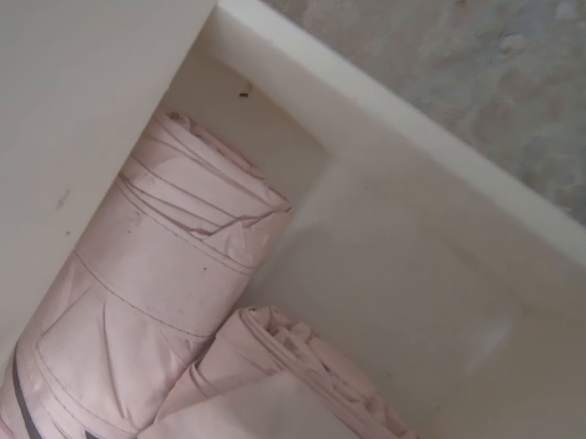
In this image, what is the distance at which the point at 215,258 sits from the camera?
127mm

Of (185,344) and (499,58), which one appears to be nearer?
(185,344)

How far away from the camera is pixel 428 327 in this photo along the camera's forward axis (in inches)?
6.48

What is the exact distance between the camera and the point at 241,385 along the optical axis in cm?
12.2

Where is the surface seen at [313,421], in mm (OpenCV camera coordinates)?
(5, 55, 120)

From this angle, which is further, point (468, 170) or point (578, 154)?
point (578, 154)

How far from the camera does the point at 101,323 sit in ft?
0.411

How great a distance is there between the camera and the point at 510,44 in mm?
167

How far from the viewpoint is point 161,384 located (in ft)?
0.425

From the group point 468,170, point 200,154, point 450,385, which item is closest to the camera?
point 468,170

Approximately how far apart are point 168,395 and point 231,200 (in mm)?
66

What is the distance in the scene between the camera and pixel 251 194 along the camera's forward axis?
127 millimetres

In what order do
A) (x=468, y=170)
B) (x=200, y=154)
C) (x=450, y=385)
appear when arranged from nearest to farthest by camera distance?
(x=468, y=170) < (x=200, y=154) < (x=450, y=385)

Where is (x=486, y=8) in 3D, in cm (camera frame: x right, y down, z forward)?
(6.3, -6.7, 16.8)

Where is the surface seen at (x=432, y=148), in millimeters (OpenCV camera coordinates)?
(25, -12, 88)

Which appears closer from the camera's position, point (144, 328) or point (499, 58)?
point (144, 328)

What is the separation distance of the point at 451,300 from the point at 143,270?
4.38 inches

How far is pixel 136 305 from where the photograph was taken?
12.6 cm

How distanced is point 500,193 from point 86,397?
13.1 centimetres

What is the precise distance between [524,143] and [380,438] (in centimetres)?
10.5

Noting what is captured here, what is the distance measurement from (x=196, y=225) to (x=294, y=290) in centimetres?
6.0

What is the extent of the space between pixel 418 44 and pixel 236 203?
92 mm

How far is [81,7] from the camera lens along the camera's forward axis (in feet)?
0.205
